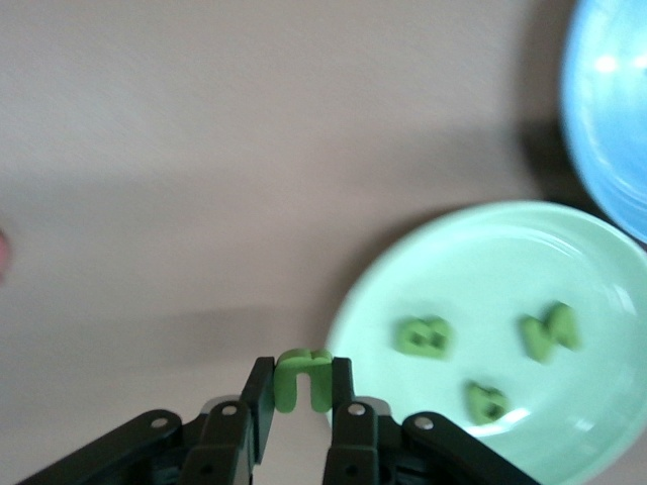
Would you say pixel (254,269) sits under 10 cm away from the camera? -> No.
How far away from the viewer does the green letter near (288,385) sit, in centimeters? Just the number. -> 15.5
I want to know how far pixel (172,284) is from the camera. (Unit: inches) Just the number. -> 8.9
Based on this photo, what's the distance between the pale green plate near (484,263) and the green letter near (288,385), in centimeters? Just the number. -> 13.6
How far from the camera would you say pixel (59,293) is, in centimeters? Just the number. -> 22.5
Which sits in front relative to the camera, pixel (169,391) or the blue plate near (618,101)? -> blue plate near (618,101)
